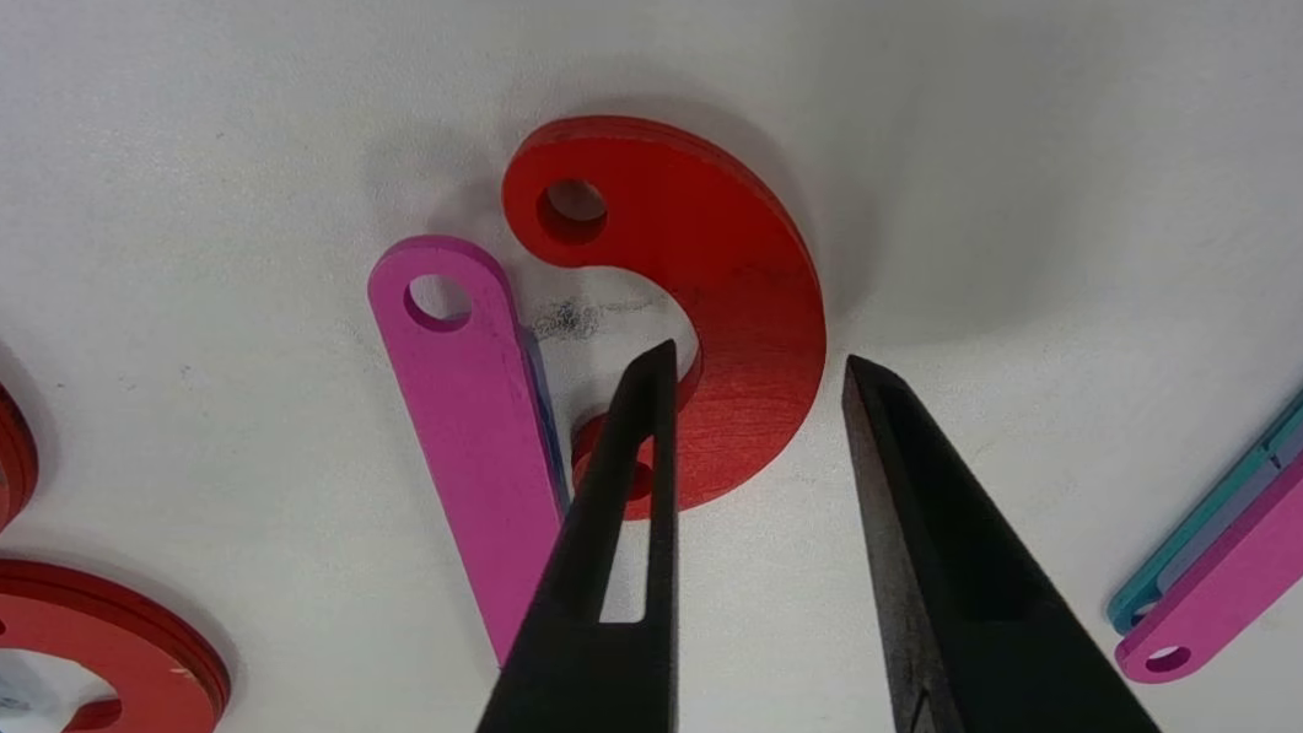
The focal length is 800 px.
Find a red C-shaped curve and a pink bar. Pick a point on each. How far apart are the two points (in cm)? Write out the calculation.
Red C-shaped curve: pixel (693, 226), depth ≈ 11.2 cm
Pink bar: pixel (458, 361), depth ≈ 12.0 cm
Offset in the image plane ≈ 4.0 cm
Depth offset = 12.0 − 11.2 = 0.8 cm
Straight-line distance = √(offset in the image plane² + depth offset²) = √(4.0² + 0.8²) = 4.1 cm
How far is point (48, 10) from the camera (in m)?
0.100
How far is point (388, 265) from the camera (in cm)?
11.1
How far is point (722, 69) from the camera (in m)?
0.106
